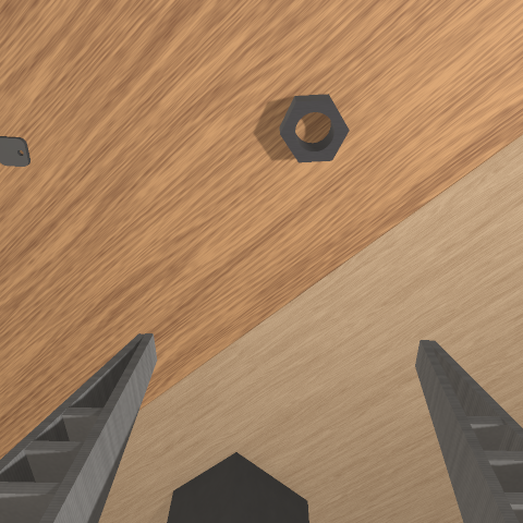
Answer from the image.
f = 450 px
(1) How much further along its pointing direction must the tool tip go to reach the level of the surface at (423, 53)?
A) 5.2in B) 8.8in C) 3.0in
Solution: B) 8.8in
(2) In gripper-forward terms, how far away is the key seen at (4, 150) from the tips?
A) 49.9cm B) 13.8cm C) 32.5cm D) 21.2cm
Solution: D) 21.2cm
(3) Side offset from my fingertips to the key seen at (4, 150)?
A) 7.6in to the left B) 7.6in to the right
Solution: A) 7.6in to the left
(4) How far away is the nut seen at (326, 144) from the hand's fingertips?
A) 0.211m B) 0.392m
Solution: A) 0.211m
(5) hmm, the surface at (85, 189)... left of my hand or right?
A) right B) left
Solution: B) left
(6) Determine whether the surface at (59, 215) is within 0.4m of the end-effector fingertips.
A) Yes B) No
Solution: A) Yes
